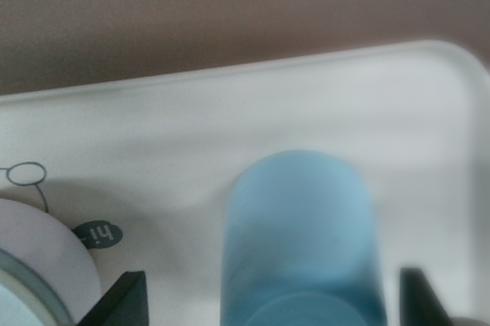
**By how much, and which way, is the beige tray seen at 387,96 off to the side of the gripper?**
Right: 0.050 m

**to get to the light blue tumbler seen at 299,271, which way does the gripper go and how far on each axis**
Right: 0.009 m; up: 0.017 m; back: 0.031 m

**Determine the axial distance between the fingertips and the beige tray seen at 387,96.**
0.043 m

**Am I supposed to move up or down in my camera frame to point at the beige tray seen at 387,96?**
Up

